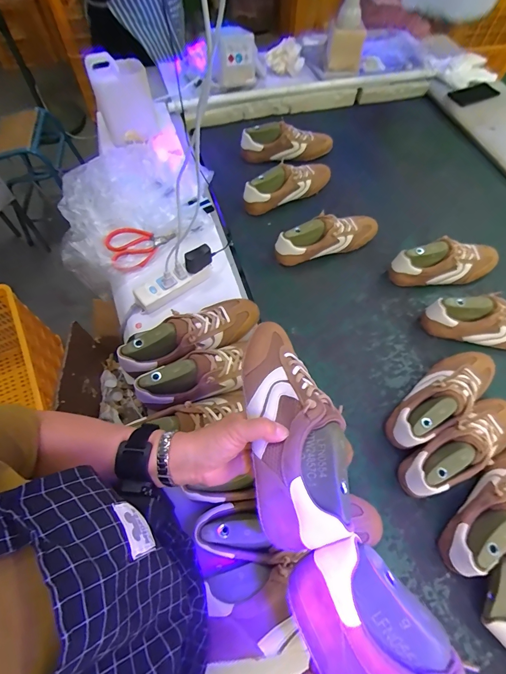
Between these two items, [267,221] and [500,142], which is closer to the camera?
[267,221]

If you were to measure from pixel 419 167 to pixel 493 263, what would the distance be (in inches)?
15.91

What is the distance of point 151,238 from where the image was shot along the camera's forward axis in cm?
75.8

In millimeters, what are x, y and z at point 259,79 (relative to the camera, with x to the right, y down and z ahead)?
(21, -808, 1046)

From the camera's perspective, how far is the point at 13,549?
0.653 ft

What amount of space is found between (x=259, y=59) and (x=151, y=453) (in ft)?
3.92

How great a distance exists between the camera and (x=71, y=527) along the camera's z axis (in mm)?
225

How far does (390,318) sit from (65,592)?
0.72 meters

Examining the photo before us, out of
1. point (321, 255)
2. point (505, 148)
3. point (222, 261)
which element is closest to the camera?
point (222, 261)

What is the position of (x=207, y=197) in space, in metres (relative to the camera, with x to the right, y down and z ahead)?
(-0.112, -0.341, 0.814)

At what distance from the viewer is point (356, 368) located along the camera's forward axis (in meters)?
0.69

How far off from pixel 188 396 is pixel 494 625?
0.56m

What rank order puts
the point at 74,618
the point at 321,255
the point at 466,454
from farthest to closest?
the point at 321,255 > the point at 466,454 > the point at 74,618

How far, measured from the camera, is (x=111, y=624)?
20.7cm

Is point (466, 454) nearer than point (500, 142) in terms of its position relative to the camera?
Yes

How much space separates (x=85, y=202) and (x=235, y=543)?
0.72 metres

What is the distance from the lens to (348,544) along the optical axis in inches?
11.68

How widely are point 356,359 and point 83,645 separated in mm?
612

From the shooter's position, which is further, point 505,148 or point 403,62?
point 403,62

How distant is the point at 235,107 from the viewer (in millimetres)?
1014

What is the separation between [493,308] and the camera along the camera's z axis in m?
0.66

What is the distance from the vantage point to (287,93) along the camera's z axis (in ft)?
3.36

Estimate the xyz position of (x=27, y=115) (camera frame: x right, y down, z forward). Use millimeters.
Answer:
(-878, -865, 1301)
